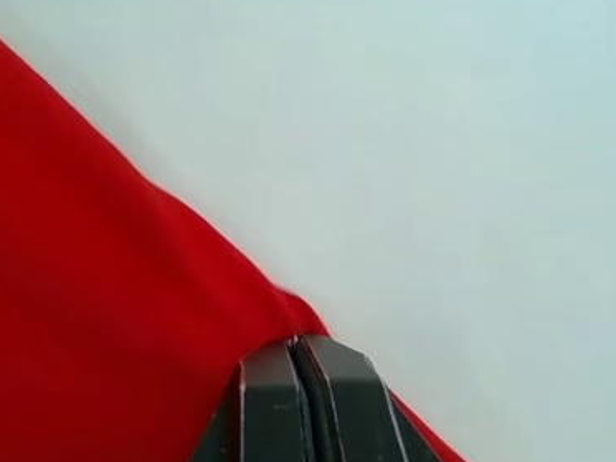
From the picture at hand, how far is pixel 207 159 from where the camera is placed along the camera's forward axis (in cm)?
11.4

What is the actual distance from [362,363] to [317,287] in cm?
3.1

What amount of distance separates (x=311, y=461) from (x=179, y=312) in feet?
0.13

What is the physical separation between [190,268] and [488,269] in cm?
5.1

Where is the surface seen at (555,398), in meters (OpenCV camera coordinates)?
(0.040, 0.027, 0.105)

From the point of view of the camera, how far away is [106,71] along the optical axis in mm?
124

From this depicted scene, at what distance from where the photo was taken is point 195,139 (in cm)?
11.6

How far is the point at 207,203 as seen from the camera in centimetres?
10.7

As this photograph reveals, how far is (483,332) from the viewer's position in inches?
4.30

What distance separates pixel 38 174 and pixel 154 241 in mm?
23

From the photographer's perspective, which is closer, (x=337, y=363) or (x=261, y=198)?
(x=337, y=363)

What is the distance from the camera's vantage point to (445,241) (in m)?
0.12

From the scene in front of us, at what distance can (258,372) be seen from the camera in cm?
7.7

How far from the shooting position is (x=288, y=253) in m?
0.11

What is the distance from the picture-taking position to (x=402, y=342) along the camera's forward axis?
4.20 inches

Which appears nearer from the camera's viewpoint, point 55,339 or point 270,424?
point 270,424

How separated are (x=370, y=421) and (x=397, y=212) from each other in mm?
57

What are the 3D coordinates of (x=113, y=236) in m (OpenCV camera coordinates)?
(-0.031, 0.001, 0.101)

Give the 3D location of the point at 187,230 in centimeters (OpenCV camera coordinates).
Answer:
(-2.0, 0.0, 10.4)
